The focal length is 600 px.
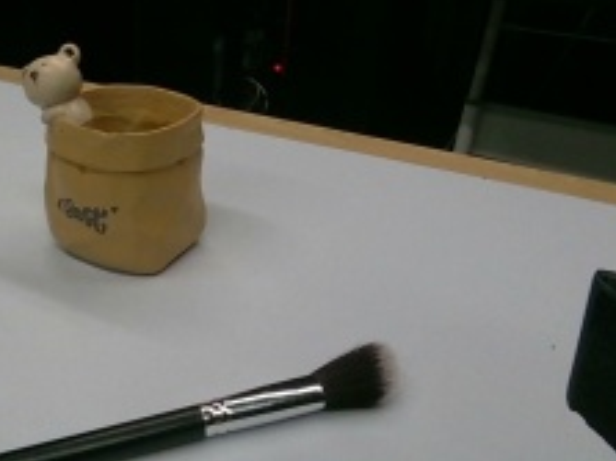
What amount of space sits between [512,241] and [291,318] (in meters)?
0.15

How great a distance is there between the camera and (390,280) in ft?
1.03

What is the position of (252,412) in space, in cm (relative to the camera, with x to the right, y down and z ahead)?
(-2.0, 6.5, 21.1)

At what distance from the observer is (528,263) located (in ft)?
1.11

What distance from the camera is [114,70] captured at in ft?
5.00

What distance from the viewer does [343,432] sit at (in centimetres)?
22.1

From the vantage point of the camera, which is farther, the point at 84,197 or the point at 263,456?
the point at 84,197

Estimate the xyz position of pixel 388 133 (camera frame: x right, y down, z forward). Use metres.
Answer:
(0.228, -0.283, 1.842)

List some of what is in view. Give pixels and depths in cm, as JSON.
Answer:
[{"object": "fat brush", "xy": [189, 420], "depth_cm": 20.2}]

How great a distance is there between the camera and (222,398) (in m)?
0.21

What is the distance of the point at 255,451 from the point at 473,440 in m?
0.08

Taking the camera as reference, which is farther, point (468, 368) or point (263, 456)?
point (468, 368)

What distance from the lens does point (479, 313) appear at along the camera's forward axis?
11.58 inches

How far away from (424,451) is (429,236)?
162mm

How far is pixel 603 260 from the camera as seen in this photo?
0.35m

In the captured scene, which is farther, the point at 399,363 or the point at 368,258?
the point at 368,258

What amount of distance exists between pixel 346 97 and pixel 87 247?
1652 mm

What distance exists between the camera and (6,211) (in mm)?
346
